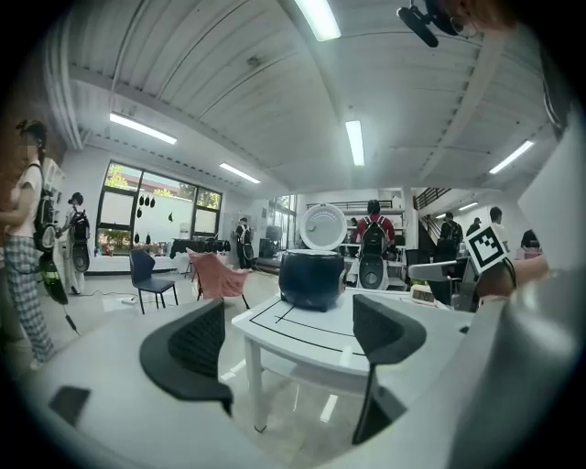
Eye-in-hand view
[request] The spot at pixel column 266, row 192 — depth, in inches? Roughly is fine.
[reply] Approximately 195 inches
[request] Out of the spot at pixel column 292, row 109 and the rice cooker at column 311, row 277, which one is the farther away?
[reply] The spot at pixel column 292, row 109
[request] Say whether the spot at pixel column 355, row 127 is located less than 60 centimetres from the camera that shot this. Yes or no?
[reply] No
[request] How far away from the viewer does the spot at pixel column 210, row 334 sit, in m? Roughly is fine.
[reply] Approximately 0.06 metres
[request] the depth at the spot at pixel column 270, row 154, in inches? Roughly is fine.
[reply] Approximately 109 inches
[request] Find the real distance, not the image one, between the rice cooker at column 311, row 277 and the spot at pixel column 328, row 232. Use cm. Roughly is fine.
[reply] Approximately 33 centimetres
